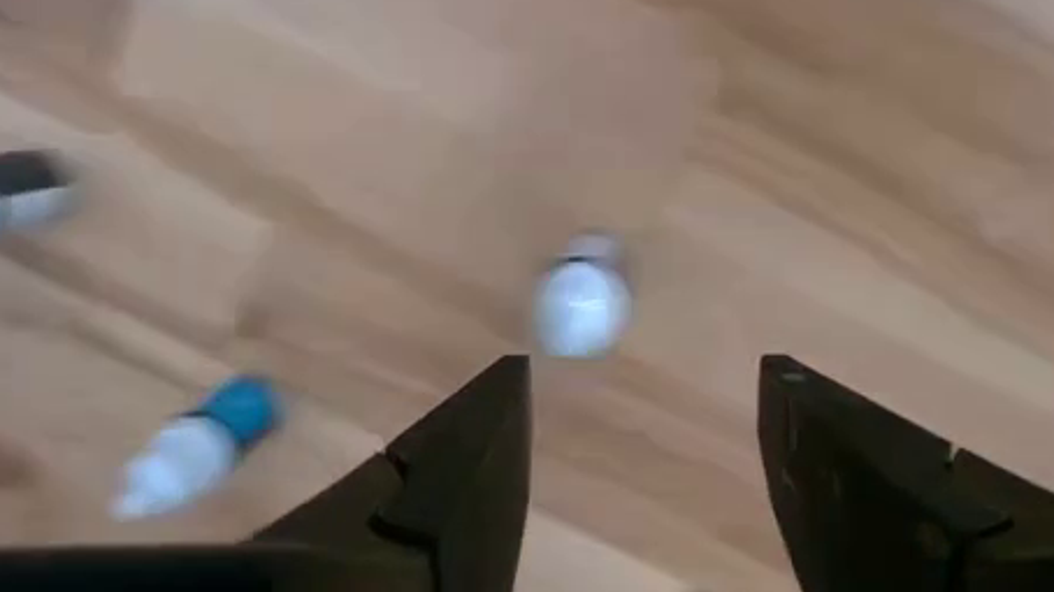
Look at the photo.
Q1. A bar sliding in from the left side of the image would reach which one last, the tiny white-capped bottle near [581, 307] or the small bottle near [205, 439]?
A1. The tiny white-capped bottle.

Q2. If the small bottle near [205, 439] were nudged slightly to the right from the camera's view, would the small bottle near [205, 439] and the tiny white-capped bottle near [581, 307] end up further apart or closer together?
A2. Closer together.

